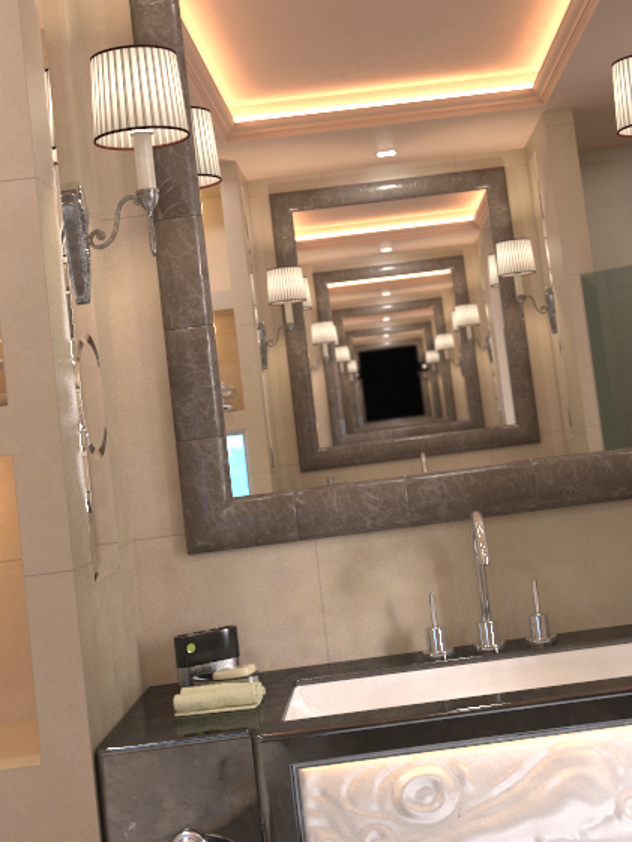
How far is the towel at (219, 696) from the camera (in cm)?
231.1
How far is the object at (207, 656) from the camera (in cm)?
250.6
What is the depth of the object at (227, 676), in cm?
241.5
